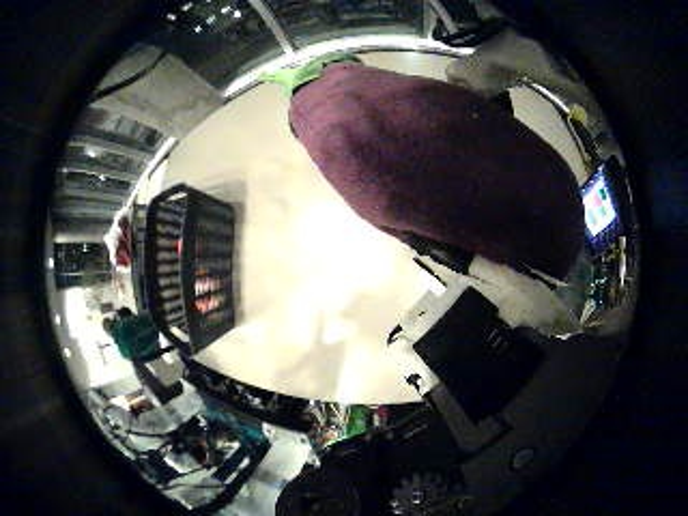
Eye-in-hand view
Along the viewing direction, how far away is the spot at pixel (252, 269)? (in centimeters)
32.7 cm
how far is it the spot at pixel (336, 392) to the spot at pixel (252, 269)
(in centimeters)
33.3 cm
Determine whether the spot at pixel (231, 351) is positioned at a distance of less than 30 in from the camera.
yep
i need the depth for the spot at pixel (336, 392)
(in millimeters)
292 mm
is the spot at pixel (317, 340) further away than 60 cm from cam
nope
